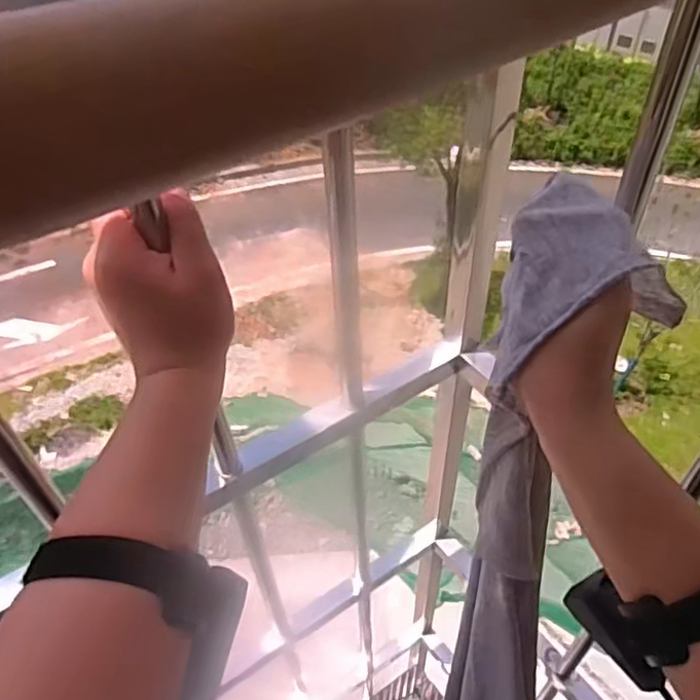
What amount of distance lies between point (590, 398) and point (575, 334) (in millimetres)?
37

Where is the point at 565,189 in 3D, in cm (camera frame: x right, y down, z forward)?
(11.7, -8.5, 36.0)

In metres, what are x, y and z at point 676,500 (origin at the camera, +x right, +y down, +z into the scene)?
(0.172, 0.078, 0.328)

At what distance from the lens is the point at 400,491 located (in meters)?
0.903

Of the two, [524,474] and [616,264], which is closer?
[616,264]

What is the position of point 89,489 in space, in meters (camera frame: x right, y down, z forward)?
(-0.122, 0.067, 0.316)

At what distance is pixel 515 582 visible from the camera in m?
0.450

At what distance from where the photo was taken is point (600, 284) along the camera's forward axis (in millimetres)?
328

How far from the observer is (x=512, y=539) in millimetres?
436

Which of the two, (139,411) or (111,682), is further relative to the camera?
(139,411)

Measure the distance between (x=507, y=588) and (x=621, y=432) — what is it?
0.575ft

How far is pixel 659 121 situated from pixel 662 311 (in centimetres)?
11.4

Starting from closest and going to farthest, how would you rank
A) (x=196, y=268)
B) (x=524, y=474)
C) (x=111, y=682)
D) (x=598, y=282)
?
(x=111, y=682)
(x=598, y=282)
(x=196, y=268)
(x=524, y=474)

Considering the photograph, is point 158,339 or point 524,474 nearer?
point 158,339

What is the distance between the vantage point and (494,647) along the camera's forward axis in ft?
1.591

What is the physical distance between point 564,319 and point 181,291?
198mm

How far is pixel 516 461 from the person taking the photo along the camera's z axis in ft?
1.350

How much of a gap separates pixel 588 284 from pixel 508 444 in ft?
0.412

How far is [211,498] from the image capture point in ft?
1.695

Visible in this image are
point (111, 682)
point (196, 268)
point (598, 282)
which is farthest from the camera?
point (196, 268)

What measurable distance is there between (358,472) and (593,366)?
0.332 metres

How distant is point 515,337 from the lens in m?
0.347

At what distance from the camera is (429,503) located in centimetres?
88.1
